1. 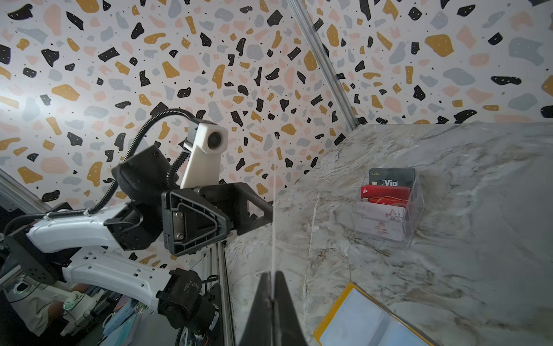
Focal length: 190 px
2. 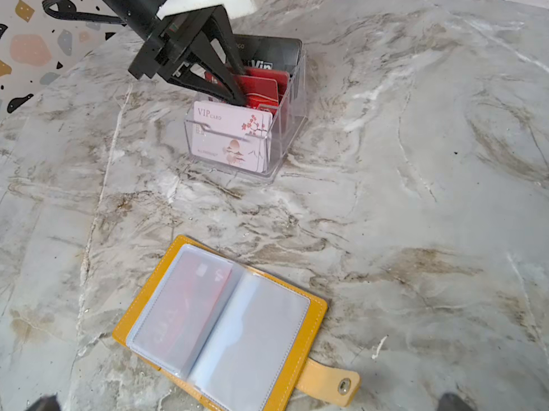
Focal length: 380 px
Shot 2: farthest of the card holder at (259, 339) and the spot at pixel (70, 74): The spot at pixel (70, 74).
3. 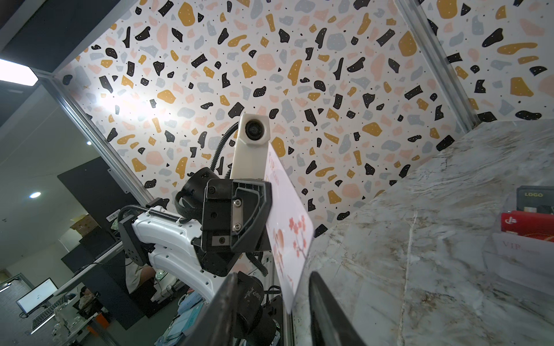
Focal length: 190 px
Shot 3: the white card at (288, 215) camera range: 101 millimetres.
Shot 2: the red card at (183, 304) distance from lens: 312 millimetres.
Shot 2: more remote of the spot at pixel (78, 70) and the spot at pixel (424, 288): The spot at pixel (78, 70).
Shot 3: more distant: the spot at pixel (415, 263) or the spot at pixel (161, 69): The spot at pixel (161, 69).
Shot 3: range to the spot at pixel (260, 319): 404 millimetres.
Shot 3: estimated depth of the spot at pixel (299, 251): 85 millimetres.
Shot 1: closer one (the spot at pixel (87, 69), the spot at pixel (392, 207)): The spot at pixel (392, 207).
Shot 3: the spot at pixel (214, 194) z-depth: 197 millimetres.
